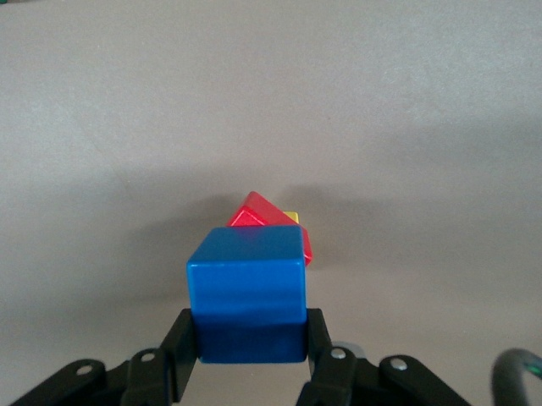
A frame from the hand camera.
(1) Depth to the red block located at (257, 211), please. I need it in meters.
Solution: It's about 0.191 meters away.
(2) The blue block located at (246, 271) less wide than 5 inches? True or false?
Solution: True.
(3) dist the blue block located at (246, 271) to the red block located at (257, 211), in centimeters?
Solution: roughly 5.6 centimeters
